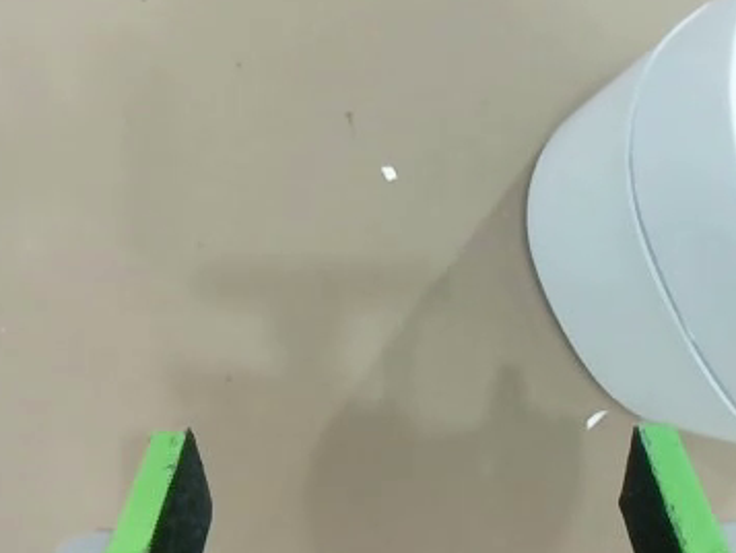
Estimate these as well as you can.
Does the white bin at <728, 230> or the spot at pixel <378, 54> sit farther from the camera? The spot at pixel <378, 54>.
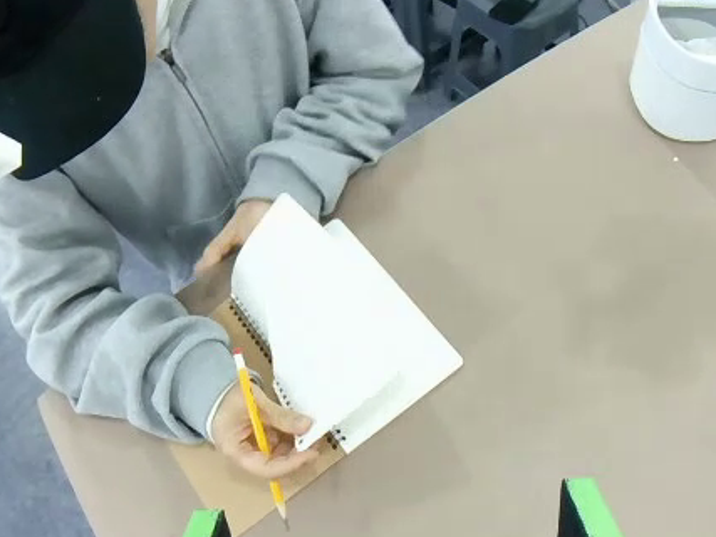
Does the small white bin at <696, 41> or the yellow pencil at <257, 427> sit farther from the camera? The small white bin.
